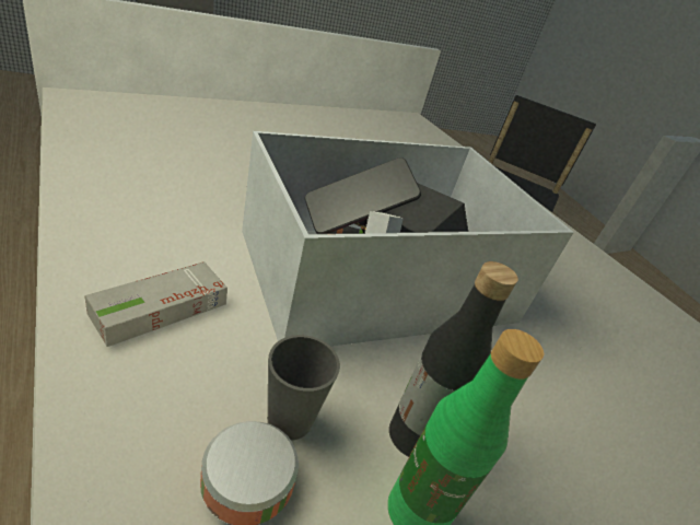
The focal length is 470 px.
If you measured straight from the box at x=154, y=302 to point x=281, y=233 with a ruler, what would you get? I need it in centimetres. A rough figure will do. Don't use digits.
seventeen centimetres
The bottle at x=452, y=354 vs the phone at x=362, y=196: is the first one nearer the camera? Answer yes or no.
yes
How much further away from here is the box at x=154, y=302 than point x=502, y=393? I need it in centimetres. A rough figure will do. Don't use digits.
twenty-two centimetres
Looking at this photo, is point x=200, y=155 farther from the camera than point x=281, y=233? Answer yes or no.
yes
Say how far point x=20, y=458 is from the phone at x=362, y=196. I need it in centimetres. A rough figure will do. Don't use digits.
one hundred twenty-eight centimetres
